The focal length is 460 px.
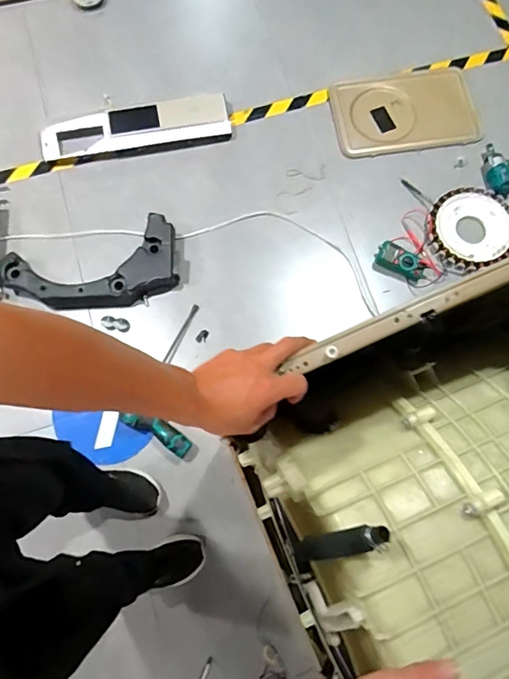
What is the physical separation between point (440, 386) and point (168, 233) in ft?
3.026

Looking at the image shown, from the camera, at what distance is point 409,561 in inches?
18.25

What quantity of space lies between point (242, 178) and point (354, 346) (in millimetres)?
1065

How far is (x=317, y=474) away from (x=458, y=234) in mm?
1031

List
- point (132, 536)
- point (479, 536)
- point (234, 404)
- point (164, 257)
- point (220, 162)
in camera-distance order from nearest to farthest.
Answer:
point (234, 404) < point (479, 536) < point (132, 536) < point (164, 257) < point (220, 162)

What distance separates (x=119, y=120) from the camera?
54.83 inches

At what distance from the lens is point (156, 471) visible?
46.96 inches

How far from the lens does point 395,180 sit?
137.9 cm

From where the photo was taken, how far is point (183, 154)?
1.424m

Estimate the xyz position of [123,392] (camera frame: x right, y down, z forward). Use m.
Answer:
(-0.090, 0.036, 0.317)

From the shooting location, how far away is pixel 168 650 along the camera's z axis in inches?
43.34

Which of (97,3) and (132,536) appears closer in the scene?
(132,536)

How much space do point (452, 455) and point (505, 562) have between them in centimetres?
11.3

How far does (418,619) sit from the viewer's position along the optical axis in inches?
17.49

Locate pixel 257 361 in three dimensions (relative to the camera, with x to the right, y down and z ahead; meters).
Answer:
(0.003, 0.021, 0.442)

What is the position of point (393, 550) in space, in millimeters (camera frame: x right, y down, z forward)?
(142, 217, 471)

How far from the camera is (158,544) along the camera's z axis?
1.140 meters

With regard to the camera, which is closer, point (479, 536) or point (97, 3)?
point (479, 536)

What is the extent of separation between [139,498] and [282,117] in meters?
1.199

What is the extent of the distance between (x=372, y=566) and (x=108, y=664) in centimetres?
95.2

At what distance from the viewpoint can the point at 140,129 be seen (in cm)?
138.9

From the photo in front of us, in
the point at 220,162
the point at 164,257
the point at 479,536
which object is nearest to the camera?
the point at 479,536

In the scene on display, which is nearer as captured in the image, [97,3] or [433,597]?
[433,597]
